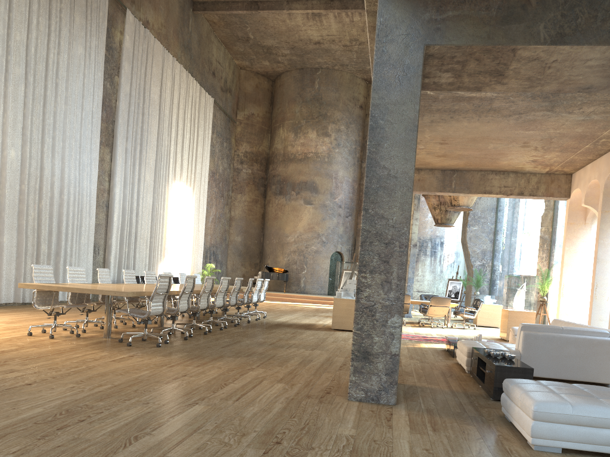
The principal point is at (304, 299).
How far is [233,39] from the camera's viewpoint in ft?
76.9

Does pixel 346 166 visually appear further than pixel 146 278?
Yes

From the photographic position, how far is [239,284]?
439 inches

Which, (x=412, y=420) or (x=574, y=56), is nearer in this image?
(x=412, y=420)

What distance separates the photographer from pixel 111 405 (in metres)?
4.09

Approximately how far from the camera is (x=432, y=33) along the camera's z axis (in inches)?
184

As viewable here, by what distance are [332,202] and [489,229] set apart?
9.90 meters

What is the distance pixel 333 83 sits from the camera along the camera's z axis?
26.0 metres

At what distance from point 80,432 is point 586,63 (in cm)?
525

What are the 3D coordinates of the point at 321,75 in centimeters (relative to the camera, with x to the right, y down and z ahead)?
(84, -1106, 2590)

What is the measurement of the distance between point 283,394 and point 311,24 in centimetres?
2059

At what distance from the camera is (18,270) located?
464 inches

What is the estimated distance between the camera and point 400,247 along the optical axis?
4.76 metres

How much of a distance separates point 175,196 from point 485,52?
651 inches

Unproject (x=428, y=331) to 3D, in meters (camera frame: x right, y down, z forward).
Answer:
(3.12, 0.81, 13.29)

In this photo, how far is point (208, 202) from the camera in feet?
77.9

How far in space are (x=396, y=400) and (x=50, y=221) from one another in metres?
11.0

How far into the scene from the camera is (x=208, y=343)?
8.09 metres

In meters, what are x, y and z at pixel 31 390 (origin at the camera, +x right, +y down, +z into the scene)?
(-2.30, 0.76, 4.40)

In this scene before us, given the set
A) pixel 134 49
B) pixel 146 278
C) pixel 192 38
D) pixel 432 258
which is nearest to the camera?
pixel 146 278

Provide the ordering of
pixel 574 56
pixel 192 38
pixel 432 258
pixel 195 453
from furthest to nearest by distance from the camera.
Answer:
pixel 432 258 → pixel 192 38 → pixel 574 56 → pixel 195 453

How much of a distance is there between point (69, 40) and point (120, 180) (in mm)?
4035

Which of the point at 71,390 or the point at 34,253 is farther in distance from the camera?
the point at 34,253
